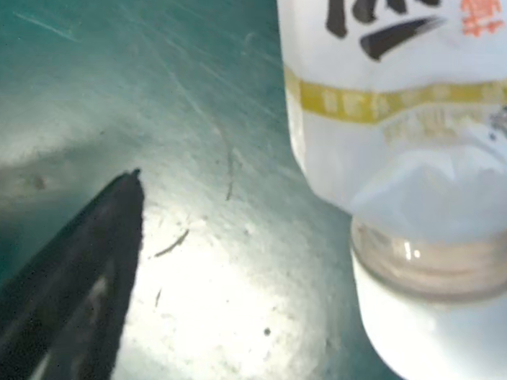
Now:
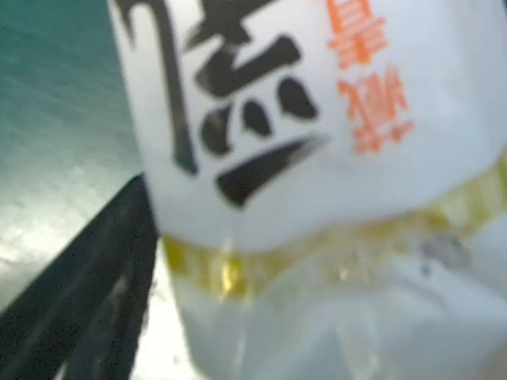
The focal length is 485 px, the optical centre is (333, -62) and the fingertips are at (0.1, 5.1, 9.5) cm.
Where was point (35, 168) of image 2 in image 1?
[156, 57]
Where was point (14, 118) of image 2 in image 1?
[145, 15]
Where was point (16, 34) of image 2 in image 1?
out of view
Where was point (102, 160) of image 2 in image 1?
[210, 60]
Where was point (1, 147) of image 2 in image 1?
[131, 36]
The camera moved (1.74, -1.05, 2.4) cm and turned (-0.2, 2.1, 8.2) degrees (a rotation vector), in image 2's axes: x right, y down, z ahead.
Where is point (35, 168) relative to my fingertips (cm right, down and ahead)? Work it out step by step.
In image 1: (156, 57)
Lens distortion: small
With the camera's turn undone = (156, 57) rotated by (0.2, -2.1, -8.2) degrees = (155, 82)
Parallax in x = 155 − 35 = 120 px
Pixels from centre = 155 − 333 = -178 px
Depth = (focal length × move right − pixels from centre × move ahead) ÷ parallax = (485 × 1.74 − (-178) × 2.4) ÷ 120 = (843.9 − (-427.2)) ÷ 120 = 1271.1 ÷ 120 = 10.6 cm
Right of the camera ≈ -6.5 cm
Down from the camera ≈ 4.7 cm
Offset = (right, down, depth) − fingertips = (-6.5, 4.7, 10.6) − (0.1, 5.1, 9.5) = (-6.6, -0.4, 1.1) cm
Would closing now pinch that exact spot? no
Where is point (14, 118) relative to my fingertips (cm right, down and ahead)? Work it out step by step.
In image 1: (145, 15)
Lens distortion: small
With the camera's turn undone = (145, 15) rotated by (0.2, -2.1, -8.2) degrees = (137, 42)
Parallax in x = 137 − 14 = 123 px
Pixels from centre = 137 − 333 = -196 px
Depth = (focal length × move right − pixels from centre × move ahead) ÷ parallax = (485 × 1.74 − (-196) × 2.4) ÷ 123 = (843.9 − (-470.4)) ÷ 123 = 1314.3 ÷ 123 = 10.7 cm
Right of the camera ≈ -7.1 cm
Down from the camera ≈ 3.7 cm
Offset = (right, down, depth) − fingertips = (-7.1, 3.7, 10.7) − (0.1, 5.1, 9.5) = (-7.2, -1.4, 1.2) cm
Would closing now pinch that exact spot? no
